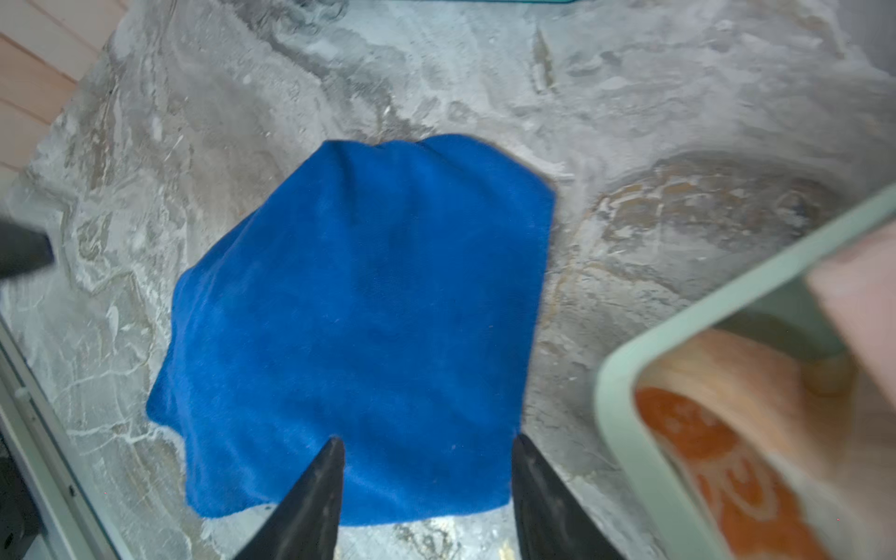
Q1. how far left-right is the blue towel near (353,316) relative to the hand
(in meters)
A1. 0.040 m to the left.

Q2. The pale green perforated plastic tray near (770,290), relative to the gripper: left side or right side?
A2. Right.

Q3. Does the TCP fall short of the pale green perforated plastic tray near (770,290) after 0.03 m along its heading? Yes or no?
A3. Yes.

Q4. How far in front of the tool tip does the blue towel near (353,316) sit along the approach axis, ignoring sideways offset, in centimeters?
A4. About 8.6 cm.

